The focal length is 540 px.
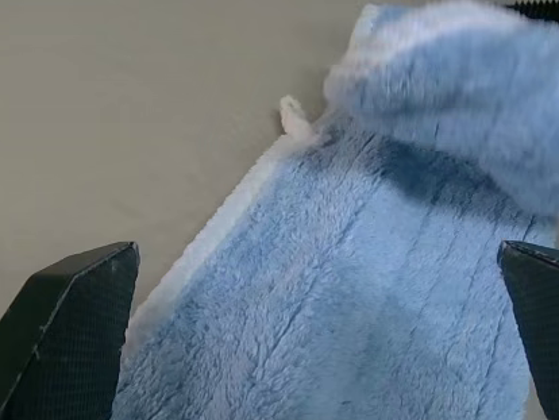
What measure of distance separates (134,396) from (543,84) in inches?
5.55

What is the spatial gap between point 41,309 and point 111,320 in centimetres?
2.2

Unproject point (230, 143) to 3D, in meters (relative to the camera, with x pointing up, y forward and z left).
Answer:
(0.028, 0.228, 0.021)

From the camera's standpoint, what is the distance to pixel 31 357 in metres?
0.061

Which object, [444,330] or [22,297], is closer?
[22,297]

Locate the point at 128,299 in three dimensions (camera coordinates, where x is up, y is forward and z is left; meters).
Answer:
(-0.017, 0.100, 0.028)

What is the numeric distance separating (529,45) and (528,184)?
41 mm

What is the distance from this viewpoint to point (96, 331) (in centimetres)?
8.1

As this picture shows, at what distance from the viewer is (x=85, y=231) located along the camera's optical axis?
185 millimetres

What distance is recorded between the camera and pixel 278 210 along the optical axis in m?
0.181

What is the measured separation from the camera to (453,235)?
0.579 ft

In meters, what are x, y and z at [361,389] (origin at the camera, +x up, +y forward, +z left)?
(-0.046, 0.134, -0.021)

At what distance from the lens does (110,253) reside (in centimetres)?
9.3

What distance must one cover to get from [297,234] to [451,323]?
0.053m

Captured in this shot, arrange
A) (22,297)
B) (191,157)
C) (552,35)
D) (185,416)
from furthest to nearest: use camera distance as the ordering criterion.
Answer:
(191,157) → (552,35) → (185,416) → (22,297)

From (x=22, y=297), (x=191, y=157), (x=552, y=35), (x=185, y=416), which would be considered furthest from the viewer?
(x=191, y=157)

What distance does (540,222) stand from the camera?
187mm

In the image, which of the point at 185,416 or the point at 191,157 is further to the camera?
the point at 191,157

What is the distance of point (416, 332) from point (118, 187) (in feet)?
0.403

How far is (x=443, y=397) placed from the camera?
0.447 ft

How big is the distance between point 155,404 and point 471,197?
12.8 cm

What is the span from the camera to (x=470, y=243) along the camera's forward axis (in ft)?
0.573

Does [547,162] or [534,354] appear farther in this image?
[547,162]
